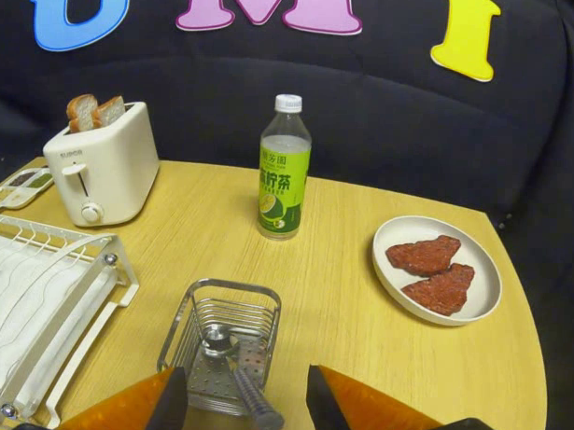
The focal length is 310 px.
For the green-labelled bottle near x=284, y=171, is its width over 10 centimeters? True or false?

False.

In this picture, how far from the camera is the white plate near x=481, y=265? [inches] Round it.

That's 13 inches.

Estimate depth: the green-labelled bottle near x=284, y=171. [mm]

I'd estimate 330 millimeters.

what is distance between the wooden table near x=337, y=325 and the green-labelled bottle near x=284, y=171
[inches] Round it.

Close to 8 inches.

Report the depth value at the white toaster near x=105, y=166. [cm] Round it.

Maybe 35 centimeters.

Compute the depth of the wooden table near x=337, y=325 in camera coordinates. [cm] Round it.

Close to 30 centimeters.

